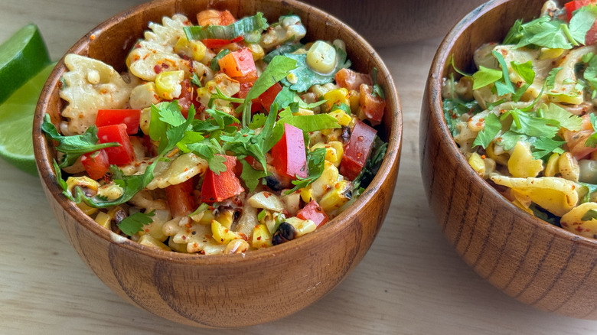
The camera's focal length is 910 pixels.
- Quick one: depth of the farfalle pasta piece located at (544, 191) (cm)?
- 32.6 cm, roughly.
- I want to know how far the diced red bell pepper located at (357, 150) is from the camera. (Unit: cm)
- Estimated at 34.4 cm.
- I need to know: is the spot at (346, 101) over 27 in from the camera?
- No
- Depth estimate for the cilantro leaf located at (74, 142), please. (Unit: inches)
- It's 13.1 in away.
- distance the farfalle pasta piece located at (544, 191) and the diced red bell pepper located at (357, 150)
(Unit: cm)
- Roughly 7.0 cm in a straight line.
